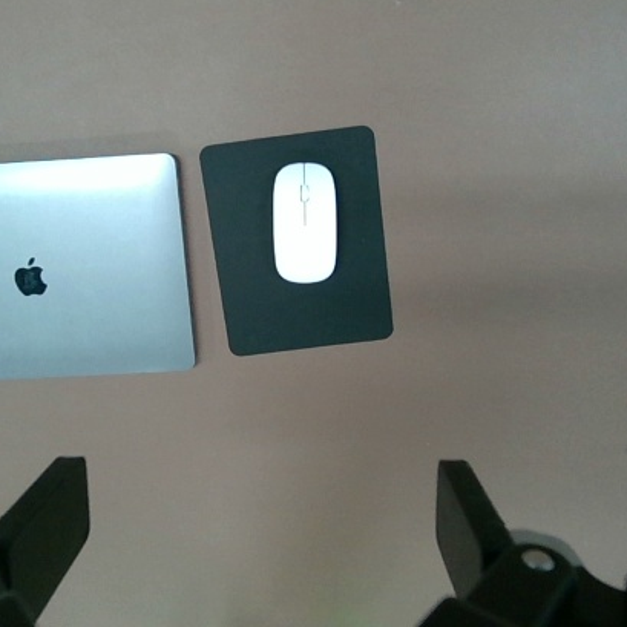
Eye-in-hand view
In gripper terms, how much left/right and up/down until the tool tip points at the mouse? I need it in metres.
Right: 0.016 meters, up: 0.070 meters

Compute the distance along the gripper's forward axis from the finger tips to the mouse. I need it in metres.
0.387 meters

